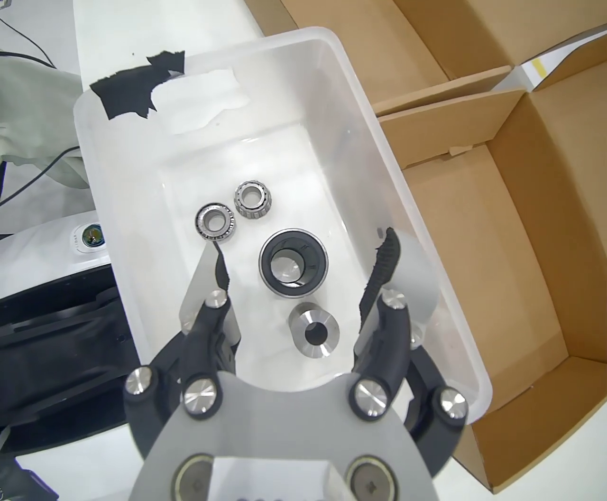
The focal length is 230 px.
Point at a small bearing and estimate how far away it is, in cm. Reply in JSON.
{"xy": [216, 221], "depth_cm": 22.5}
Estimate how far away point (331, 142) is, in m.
0.22
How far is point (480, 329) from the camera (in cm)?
23.5
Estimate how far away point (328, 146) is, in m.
0.23
